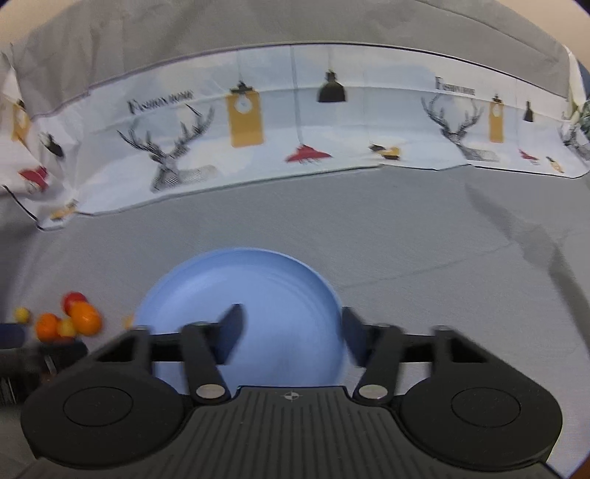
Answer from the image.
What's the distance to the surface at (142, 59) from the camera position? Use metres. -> 0.357 m
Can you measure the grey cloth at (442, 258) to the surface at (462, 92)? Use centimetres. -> 45.9 cm
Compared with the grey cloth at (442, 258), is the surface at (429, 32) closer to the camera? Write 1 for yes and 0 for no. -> 0
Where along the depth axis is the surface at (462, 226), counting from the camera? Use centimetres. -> 33.7 cm
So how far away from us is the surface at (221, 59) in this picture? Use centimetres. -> 40.1 cm
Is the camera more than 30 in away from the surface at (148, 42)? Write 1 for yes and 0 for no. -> 0
